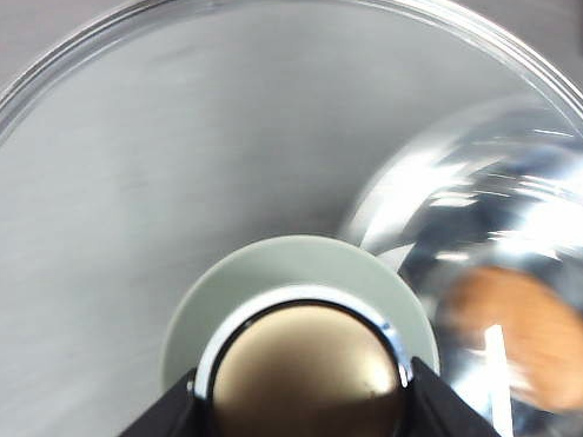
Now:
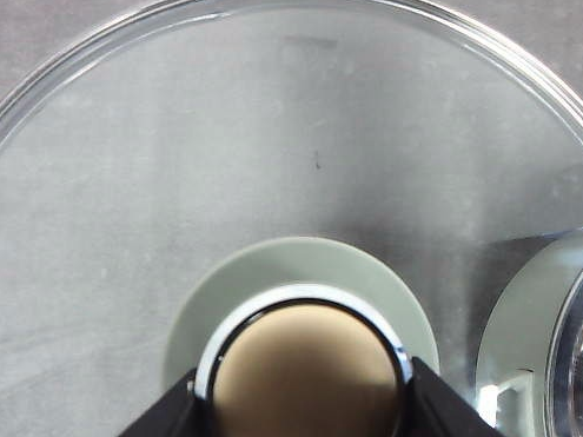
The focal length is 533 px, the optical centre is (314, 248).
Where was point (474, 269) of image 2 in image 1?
hidden
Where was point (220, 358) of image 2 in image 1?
moved
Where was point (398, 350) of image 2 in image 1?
moved
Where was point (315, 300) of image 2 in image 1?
moved
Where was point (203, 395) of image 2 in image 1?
on the gripper
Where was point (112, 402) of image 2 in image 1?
out of view
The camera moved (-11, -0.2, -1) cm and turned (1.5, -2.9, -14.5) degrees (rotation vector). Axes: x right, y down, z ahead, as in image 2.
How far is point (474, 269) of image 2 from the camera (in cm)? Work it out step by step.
Same point in image 1: hidden, so can't triangulate
Depth by eye ~ 41.8 cm
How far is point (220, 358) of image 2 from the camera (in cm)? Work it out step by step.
Same point in image 1: it moved, so can't triangulate
Depth by eye ~ 10.8 cm
